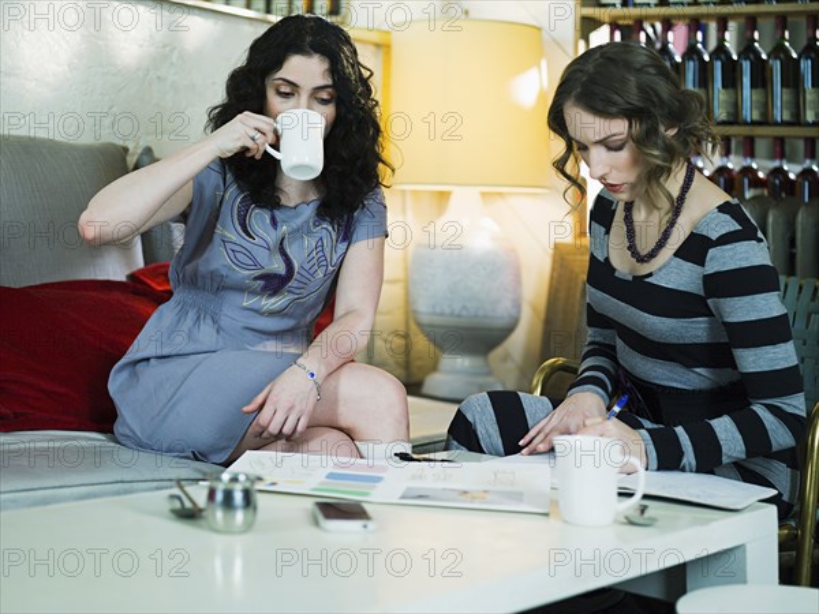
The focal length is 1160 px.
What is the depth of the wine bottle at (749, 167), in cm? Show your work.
Edge pixels: (747, 136), (747, 199)
Real size ≈ 19.5 cm
Size in the image = 199 - 136 = 63 px
Distance from the camera = focal length * real size / size in the image = 1160 * 19.5 / 63 = 359.0 cm
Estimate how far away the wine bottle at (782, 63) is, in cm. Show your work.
Edge pixels: (781, 16), (785, 124)
Real size ≈ 32.6 cm
Size in the image = sqrt((785 - 781)^2 + (124 - 16)^2) = 108 px
Distance from the camera = focal length * real size / size in the image = 1160 * 32.6 / 108 = 350.1 cm
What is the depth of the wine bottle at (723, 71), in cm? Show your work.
Edge pixels: (723, 18), (724, 124)
Real size ≈ 32.6 cm
Size in the image = sqrt((724 - 723)^2 + (124 - 18)^2) = 106 px
Distance from the camera = focal length * real size / size in the image = 1160 * 32.6 / 106 = 356.8 cm
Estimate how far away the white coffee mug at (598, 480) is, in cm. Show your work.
Edge pixels: (598, 436), (598, 527)
Real size ≈ 10.3 cm
Size in the image = 527 - 436 = 91 px
Distance from the camera = focal length * real size / size in the image = 1160 * 10.3 / 91 = 131.3 cm
